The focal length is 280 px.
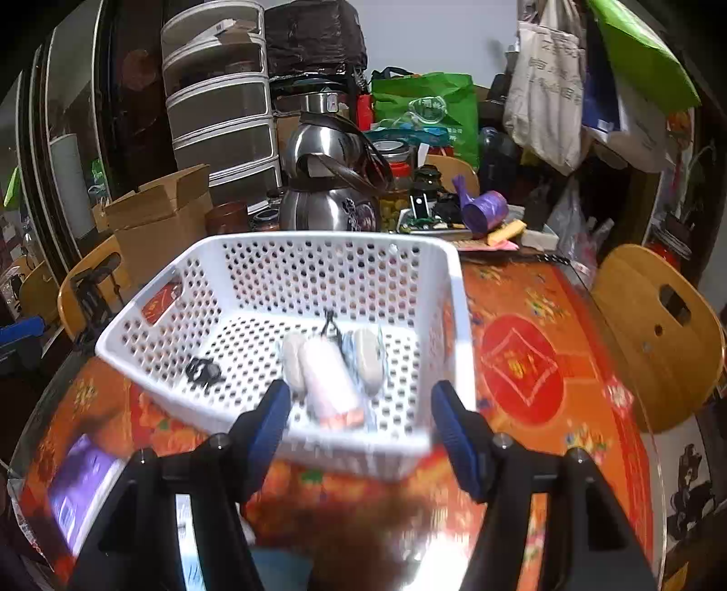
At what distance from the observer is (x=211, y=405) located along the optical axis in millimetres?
131

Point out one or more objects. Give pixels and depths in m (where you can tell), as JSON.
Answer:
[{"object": "pink soft roll", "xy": [329, 382], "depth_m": 0.204}, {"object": "black cord", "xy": [202, 370]}]

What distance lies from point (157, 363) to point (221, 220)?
0.909 feet

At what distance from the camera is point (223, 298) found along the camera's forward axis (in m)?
0.35

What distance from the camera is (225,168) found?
18.22 inches

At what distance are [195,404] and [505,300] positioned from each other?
15.89 inches

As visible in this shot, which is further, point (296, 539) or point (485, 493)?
point (296, 539)

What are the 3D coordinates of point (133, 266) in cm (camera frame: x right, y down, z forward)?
(-47.8, -9.7, 43.8)

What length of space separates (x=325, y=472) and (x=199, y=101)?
63.0cm

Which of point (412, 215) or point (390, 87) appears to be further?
point (390, 87)

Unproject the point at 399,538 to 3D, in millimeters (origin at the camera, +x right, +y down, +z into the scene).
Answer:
(31, 179, 165)

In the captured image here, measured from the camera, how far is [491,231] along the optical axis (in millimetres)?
477

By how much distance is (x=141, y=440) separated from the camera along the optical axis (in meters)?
0.22

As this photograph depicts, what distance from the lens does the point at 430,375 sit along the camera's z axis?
0.774 feet

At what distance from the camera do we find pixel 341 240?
11.15 inches

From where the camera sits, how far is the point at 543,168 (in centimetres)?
66.9

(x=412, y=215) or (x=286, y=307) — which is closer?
(x=286, y=307)

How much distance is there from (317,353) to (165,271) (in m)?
0.20
